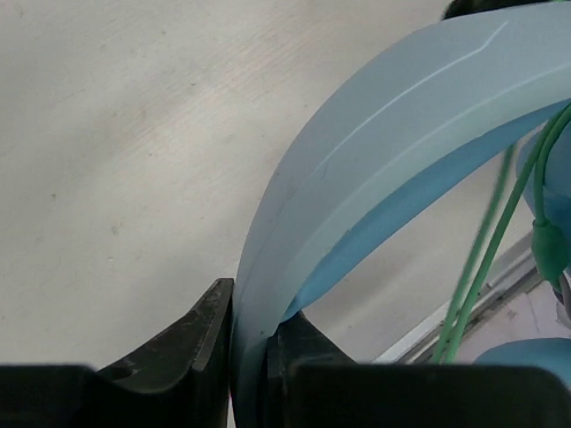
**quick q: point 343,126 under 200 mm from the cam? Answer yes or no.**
yes

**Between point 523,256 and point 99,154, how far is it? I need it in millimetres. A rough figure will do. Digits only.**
354

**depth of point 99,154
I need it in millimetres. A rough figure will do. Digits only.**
304

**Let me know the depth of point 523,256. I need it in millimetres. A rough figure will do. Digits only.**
398

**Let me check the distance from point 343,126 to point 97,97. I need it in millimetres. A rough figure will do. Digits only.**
250

